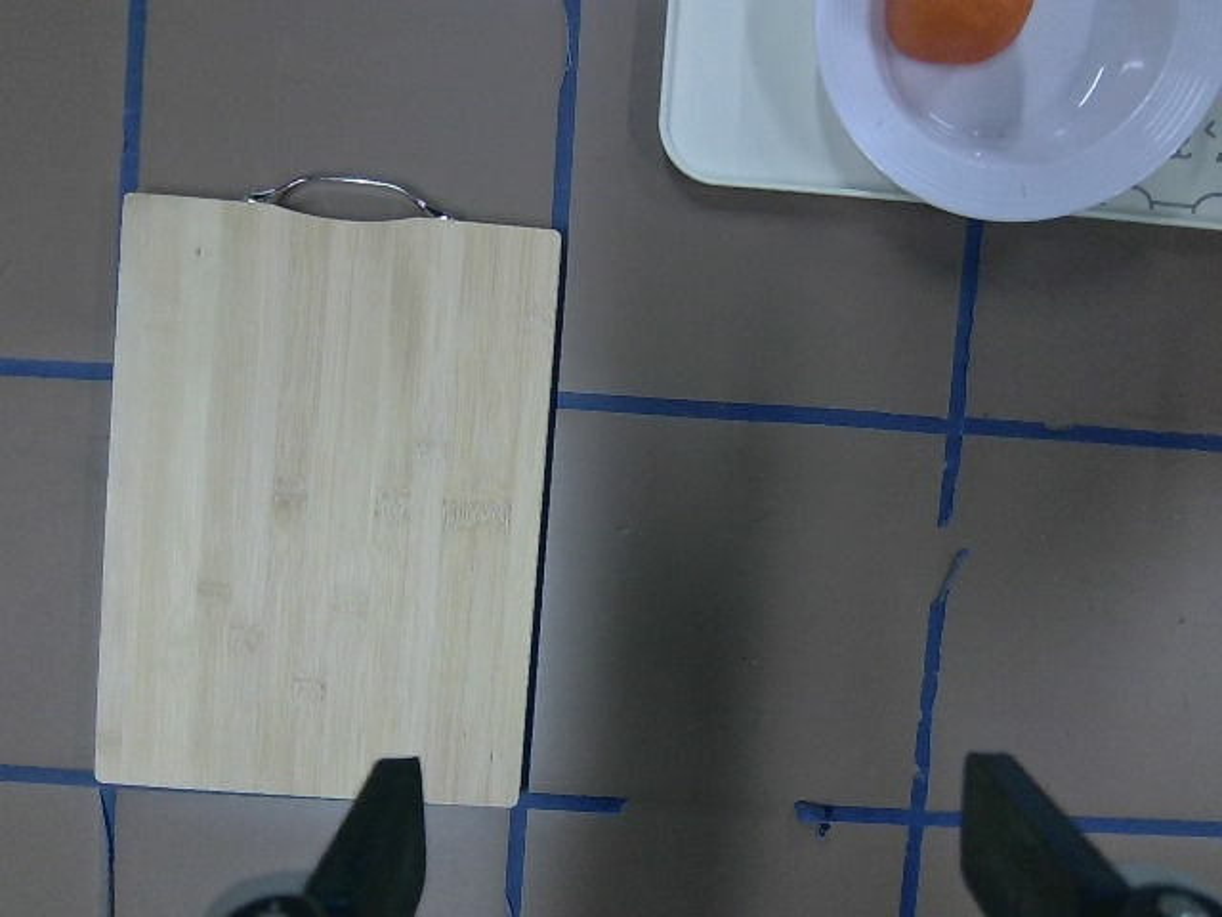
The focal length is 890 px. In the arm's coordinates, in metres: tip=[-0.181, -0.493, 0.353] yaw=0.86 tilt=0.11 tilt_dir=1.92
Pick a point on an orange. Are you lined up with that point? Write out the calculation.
Orange: at (930, 29)
Going straight down, the gripper lands at: (611, 548)
Offset right in the image: about 0.165 m
Offset up in the image: about 0.268 m
Image right, in the arm's axes = (cos(yaw), sin(yaw)) = (cos(0.86), sin(0.86)) = (0.652, 0.758)
Image up, in the arm's axes = (-sin(yaw), cos(yaw)) = (-0.758, 0.652)
Move = offset right * image right + offset up * image up = 0.165 * (0.652, 0.758) + 0.268 * (-0.758, 0.652) = (-0.096, 0.300) m
Target = tip + move = (-0.181, -0.493) + (-0.096, 0.300) = (-0.277, -0.193) m
Length of the move = sqrt((-0.096)^2 + 0.300^2) = 0.315 m
Lined up (within 0.02 m)? 0.315 >= 0.02, so no
